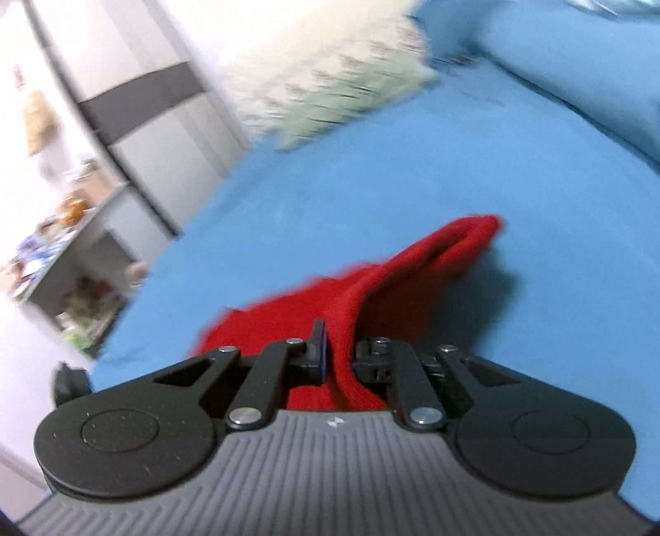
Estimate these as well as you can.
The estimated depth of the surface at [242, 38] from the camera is 47.5 in.
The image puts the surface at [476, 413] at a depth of 2.2 in.
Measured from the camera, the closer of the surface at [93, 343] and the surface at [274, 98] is the surface at [93, 343].
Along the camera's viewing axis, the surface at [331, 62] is 47.0 in out.
